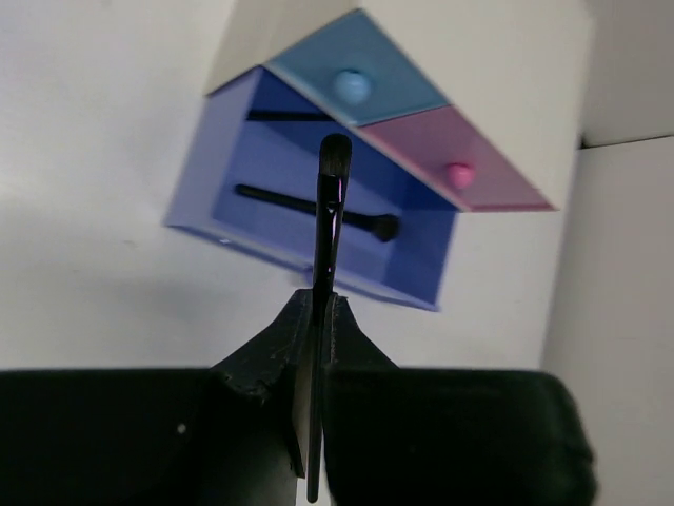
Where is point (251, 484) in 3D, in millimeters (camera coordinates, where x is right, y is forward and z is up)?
(-12, 58, -32)

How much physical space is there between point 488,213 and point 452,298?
13.5 cm

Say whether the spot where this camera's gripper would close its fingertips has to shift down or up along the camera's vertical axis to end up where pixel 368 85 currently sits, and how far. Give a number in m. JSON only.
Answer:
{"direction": "up", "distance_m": 0.109}

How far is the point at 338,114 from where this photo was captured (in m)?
0.262

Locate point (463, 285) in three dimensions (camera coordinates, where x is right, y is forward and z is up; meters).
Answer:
(0.160, 0.521, -0.036)

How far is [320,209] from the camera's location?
130mm

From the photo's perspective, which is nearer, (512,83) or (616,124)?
(512,83)

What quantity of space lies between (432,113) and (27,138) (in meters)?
0.226

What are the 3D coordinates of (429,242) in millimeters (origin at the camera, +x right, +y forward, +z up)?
(87, 389, 13)

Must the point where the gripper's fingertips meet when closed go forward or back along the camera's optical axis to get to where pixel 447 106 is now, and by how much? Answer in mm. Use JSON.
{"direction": "forward", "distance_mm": 76}

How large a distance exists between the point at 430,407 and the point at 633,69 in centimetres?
76.7

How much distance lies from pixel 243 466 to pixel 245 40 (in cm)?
26.8

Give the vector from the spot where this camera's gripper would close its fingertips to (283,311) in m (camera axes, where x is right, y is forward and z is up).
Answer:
(-0.010, -0.026, 0.000)

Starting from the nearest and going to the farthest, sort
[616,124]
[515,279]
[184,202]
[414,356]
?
1. [184,202]
2. [414,356]
3. [515,279]
4. [616,124]

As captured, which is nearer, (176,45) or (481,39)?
(481,39)

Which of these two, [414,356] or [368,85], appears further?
[414,356]

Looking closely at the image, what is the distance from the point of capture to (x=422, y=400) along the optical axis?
3.2 cm

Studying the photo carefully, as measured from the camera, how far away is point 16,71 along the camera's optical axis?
22.2cm

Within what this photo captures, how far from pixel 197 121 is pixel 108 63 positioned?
2.42 inches

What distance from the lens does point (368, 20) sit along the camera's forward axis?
0.179m

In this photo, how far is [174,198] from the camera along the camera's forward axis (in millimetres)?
279

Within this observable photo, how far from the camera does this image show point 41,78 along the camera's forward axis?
0.229 metres

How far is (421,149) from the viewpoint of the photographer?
280 mm

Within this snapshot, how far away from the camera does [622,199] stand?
28.94 inches

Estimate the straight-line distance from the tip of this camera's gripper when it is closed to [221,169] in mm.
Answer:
118

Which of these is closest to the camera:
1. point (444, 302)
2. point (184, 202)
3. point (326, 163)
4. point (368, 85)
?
point (326, 163)

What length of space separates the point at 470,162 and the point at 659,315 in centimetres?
57.4
